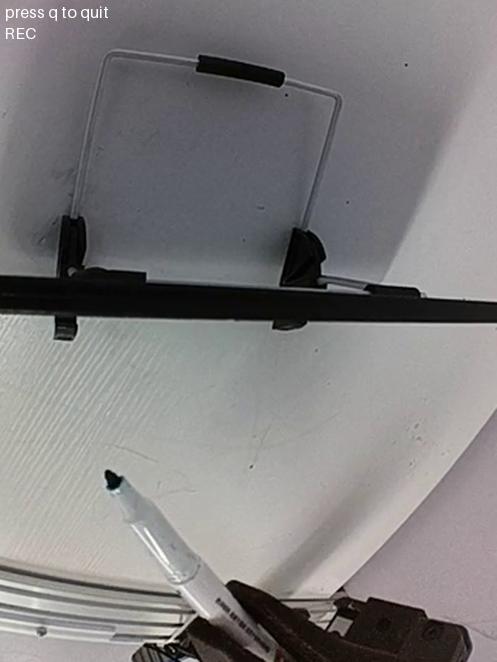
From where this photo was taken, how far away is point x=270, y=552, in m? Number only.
0.510
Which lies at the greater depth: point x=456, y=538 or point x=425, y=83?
point x=456, y=538
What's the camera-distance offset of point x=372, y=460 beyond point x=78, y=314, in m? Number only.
0.436
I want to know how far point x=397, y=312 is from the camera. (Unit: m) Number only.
0.103
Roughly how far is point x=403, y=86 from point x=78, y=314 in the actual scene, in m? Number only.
0.333
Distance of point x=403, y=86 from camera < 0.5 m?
Yes.
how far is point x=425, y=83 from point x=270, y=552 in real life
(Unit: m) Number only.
0.493
